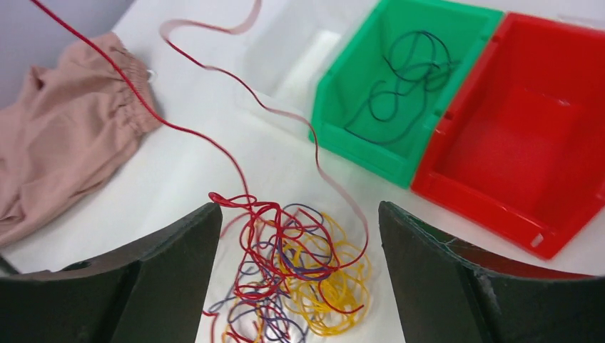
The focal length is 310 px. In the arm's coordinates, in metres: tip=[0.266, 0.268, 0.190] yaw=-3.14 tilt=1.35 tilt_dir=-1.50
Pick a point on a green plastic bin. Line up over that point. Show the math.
Green plastic bin: at (389, 83)
Where the gripper would land: (352, 265)
Error right in the picture ≈ 0.061 m
Error up in the picture ≈ 0.208 m
Picture right, in the arm's axes = (cos(yaw), sin(yaw)) = (cos(-3.14), sin(-3.14)) = (-1.000, -0.002)
Picture up, in the arm's axes = (-sin(yaw), cos(yaw)) = (0.002, -1.000)
Move = error right · picture right + error up · picture up = 0.061 · (-1.000, -0.002) + 0.208 · (0.002, -1.000) = (-0.061, -0.208) m
Goal = tip + move = (0.266, 0.268) + (-0.061, -0.208) = (0.205, 0.060) m
Length of the move = √((-0.061)² + (-0.208)²) = 0.217 m
Lined up to begin with (within 0.02 m)? 0.217 ≥ 0.02, so no
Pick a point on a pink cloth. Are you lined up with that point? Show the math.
Pink cloth: at (76, 121)
Where the gripper would land: (352, 265)
Error right in the picture ≈ -0.375 m
Error up in the picture ≈ 0.208 m
Picture right, in the arm's axes = (cos(yaw), sin(yaw)) = (cos(-3.14), sin(-3.14)) = (-1.000, -0.002)
Picture up, in the arm's axes = (-sin(yaw), cos(yaw)) = (0.002, -1.000)
Move = error right · picture right + error up · picture up = -0.375 · (-1.000, -0.002) + 0.208 · (0.002, -1.000) = (0.375, -0.207) m
Goal = tip + move = (0.266, 0.268) + (0.375, -0.207) = (0.641, 0.061) m
Length of the move = √(0.375² + (-0.207)²) = 0.428 m
Lined up (within 0.02 m)? 0.428 ≥ 0.02, so no
